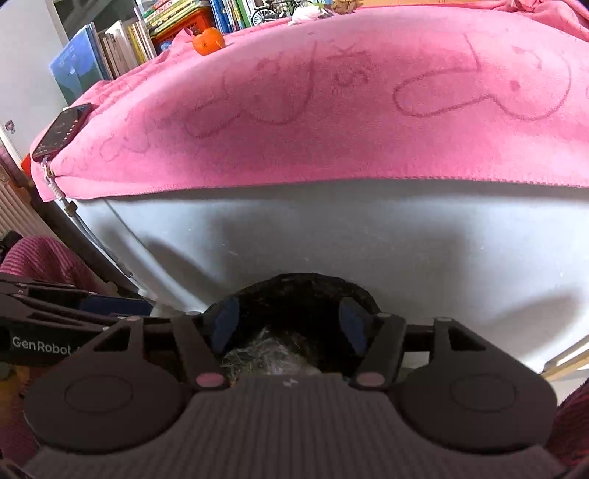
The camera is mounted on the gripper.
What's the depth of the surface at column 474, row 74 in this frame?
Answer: About 8.8 cm from the camera.
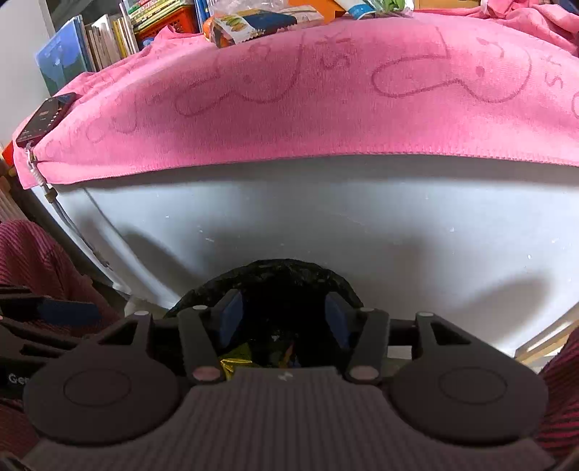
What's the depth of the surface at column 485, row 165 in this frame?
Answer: About 17.9 cm from the camera.
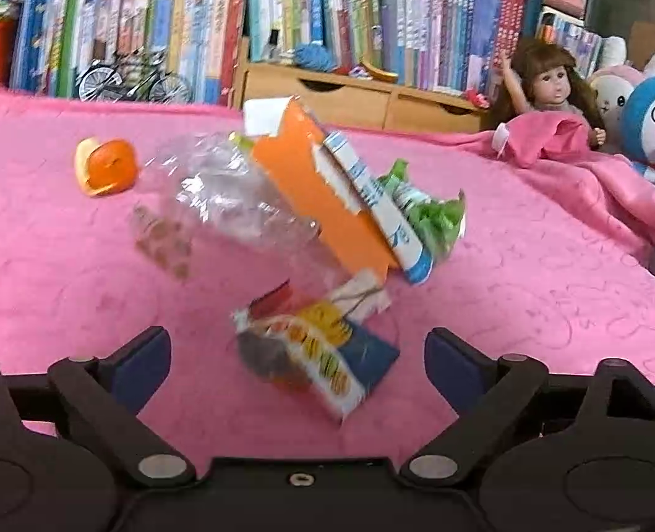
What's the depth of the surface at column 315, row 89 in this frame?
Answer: About 68.7 cm from the camera.
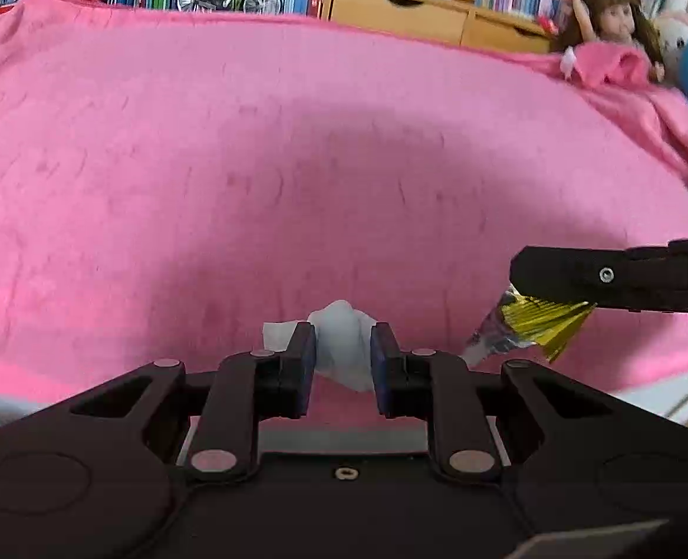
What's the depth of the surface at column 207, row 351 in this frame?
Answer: About 18.4 cm from the camera.
